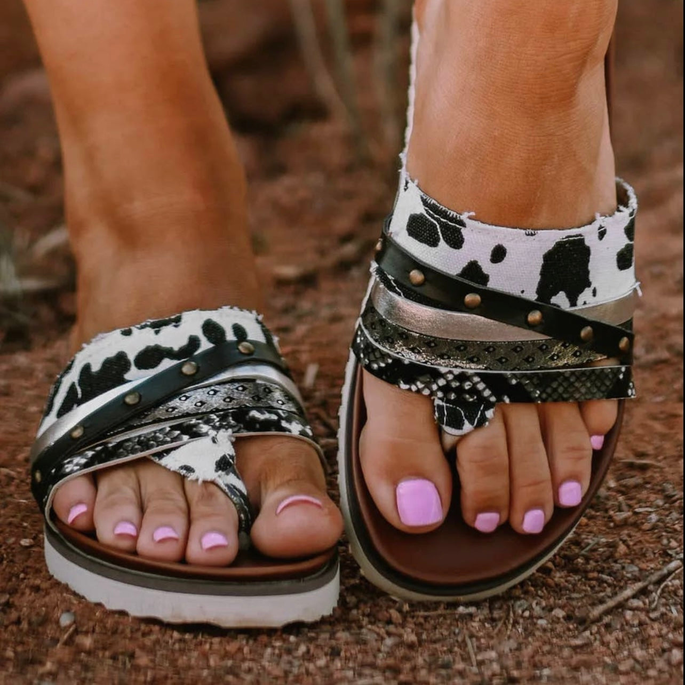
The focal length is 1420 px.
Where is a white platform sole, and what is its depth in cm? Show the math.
Position in the image: (201, 601)
Edge pixels: (49, 571), (333, 607)
Apparent span = √((333 - 49)² + (607 - 571)²) = 286 px
True span ≈ 9.8 cm
Distance = focal length · true span / apparent span = 1420 · 9.8 / 286 = 48.7 cm
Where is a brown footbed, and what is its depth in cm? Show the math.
Position in the image: (454, 536)
Edge pixels: (417, 590), (614, 39)
Apparent span = √((614 - 417)² + (590 - 39)²) = 585 px
True span ≈ 21.2 cm
Distance = focal length · true span / apparent span = 1420 · 21.2 / 585 = 51.5 cm
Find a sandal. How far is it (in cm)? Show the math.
Position in the image: (482, 366)
Edge pixels: (408, 597), (618, 181)
Apparent span = √((618 - 408)² + (597 - 181)²) = 466 px
True span ≈ 16.8 cm
Distance = focal length · true span / apparent span = 1420 · 16.8 / 466 = 51.2 cm
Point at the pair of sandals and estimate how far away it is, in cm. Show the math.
Position in the image: (400, 349)
Edge pixels: (47, 533), (631, 299)
Apparent span = √((631 - 47)² + (533 - 299)²) = 629 px
True span ≈ 22.9 cm
Distance = focal length · true span / apparent span = 1420 · 22.9 / 629 = 51.7 cm
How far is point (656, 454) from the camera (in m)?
0.610
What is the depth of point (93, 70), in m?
0.570
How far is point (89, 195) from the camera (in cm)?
59.8
